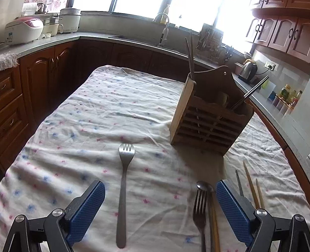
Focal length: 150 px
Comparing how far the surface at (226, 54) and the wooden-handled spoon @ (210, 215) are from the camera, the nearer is the wooden-handled spoon @ (210, 215).
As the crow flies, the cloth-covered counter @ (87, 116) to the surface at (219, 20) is 2074 millimeters.
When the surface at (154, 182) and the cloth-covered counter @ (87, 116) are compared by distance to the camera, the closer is the surface at (154, 182).
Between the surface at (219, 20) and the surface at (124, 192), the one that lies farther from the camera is the surface at (219, 20).
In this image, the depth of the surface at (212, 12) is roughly 1476 millimeters.
